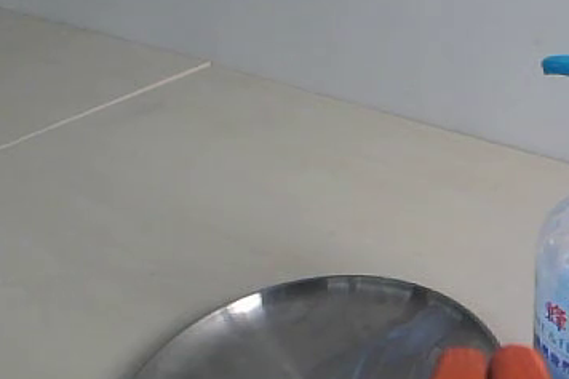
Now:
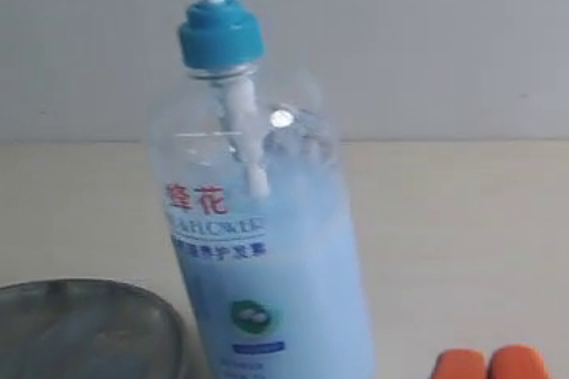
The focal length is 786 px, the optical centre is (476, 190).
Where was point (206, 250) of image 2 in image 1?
[568, 366]
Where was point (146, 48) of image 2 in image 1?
[512, 61]
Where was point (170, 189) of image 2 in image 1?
[550, 306]
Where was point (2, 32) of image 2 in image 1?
[397, 21]
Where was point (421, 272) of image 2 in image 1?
out of view
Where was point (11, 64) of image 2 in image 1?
[398, 48]
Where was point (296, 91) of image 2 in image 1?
out of view
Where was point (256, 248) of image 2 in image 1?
out of view
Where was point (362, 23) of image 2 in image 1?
out of view
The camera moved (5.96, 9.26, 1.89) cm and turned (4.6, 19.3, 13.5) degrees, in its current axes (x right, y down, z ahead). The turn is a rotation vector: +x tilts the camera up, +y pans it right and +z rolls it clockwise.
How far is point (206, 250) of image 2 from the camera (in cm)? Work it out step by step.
Match in image 1: (568, 366)
Lens distortion: small
Corrected for the turn = (568, 366) rotated by (-4.6, -19.3, -13.5) degrees = (350, 440)
Parallax in y = 440 - 250 = 190 px
Pixels from centre = 440 - 190 = 250 px
Depth = (focal length * move down - pixels from centre * move ahead) / parallax = (786 * 9.26 - 250 * 1.89) / 190 = (7278.36 - 472.5) / 190 = 6805.86 / 190 = 35.8 cm
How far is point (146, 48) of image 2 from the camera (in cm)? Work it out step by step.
Match in image 1: (512, 61)
Lens distortion: small
Corrected for the turn = (512, 61) rotated by (-4.6, -19.3, -13.5) degrees = (218, 148)
Parallax in y = 148 - 48 = 100 px
Pixels from centre = 148 - 190 = -42 px
Depth = (focal length * move down - pixels from centre * move ahead) / parallax = (786 * 9.26 - (-42) * 1.89) / 100 = (7278.36 - (-79.38)) / 100 = 7357.74 / 100 = 73.6 cm
